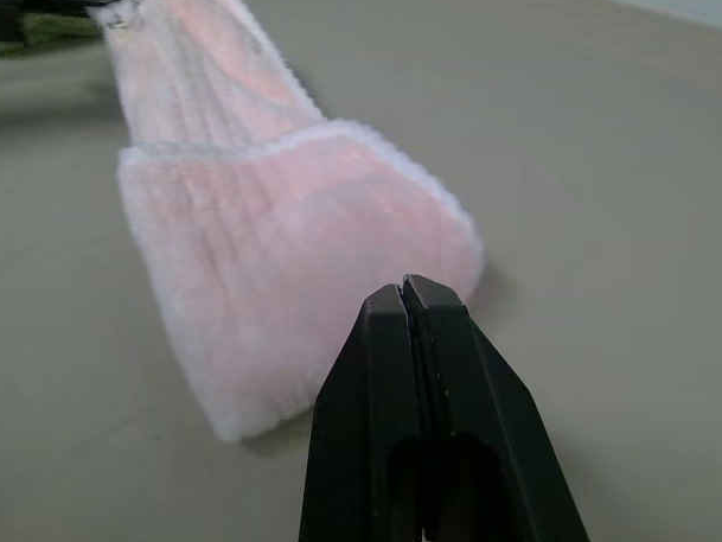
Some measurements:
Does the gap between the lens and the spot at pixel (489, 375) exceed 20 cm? No.
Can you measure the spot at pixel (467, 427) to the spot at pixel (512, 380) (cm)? 1.3 cm.
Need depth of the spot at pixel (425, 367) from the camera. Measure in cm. 6.8 cm.
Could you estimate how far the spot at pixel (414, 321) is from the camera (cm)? 7.5 cm.
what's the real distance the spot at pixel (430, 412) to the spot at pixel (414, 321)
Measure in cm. 1.7 cm.
